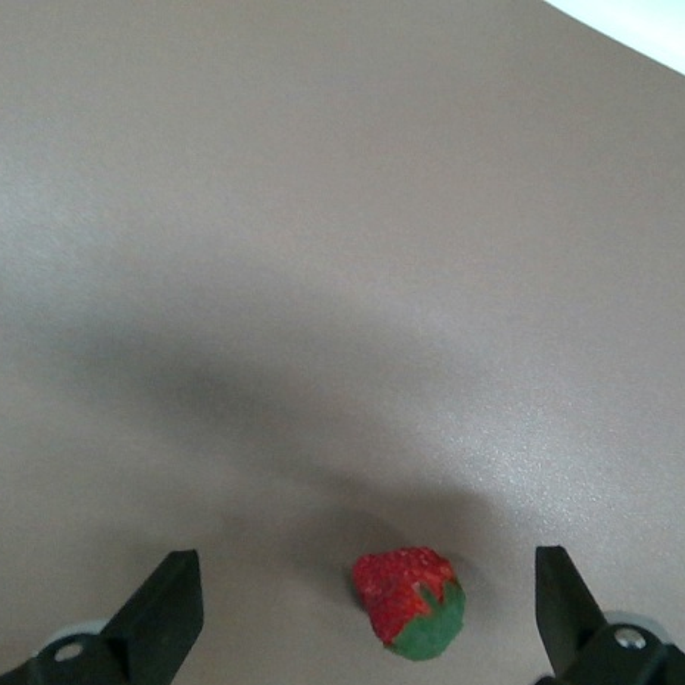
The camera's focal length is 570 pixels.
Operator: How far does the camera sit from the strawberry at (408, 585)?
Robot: 17.1 cm
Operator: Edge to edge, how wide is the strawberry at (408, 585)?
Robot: 2.9 cm
